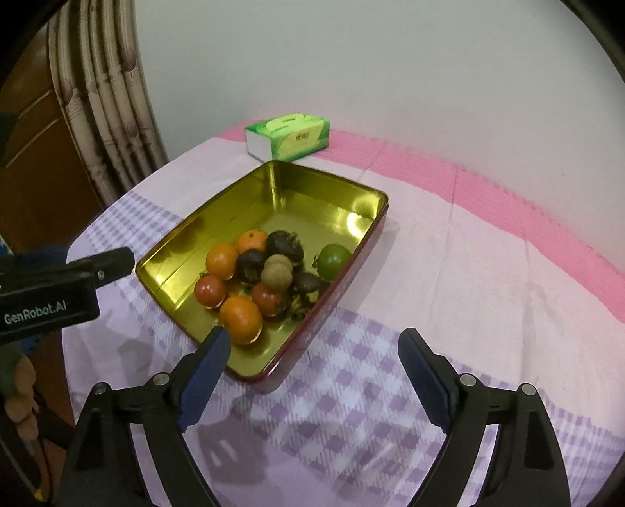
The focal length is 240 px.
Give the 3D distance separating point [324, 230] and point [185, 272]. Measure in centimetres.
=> Approx. 17.1 centimetres
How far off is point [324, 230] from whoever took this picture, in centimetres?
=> Approx. 28.5 centimetres
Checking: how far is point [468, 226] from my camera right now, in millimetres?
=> Approx. 294 millimetres
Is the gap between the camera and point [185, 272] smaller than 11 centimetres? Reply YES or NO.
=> NO
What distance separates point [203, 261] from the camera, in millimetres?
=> Approx. 258 millimetres
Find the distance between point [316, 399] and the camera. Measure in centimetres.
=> Approx. 16.8 centimetres
